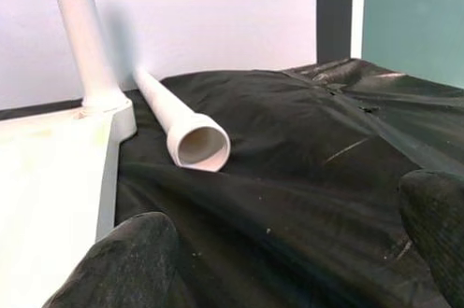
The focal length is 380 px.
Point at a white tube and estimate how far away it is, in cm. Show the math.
Position in the image: (104, 95)
Endpoints: (66, 31), (98, 21)
Span in pixels = √((98 - 66)² + (31 - 21)²) = 34 px
Real span ≈ 3.5 cm
Distance from the camera = focal length · real span / span in pixels = 380 · 3.5 / 34 = 39.1 cm
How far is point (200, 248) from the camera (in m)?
0.251
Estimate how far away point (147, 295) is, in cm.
7.5
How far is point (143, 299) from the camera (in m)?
0.074
